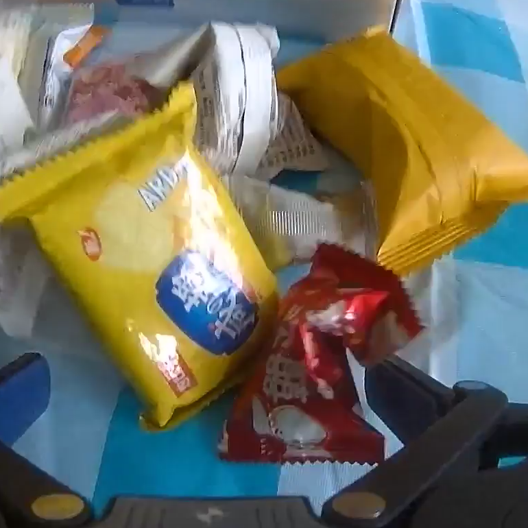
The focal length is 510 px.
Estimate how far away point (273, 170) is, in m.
0.190
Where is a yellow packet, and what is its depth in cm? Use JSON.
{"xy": [133, 219], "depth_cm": 13.5}
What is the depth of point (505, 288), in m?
0.171
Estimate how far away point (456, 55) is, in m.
0.235
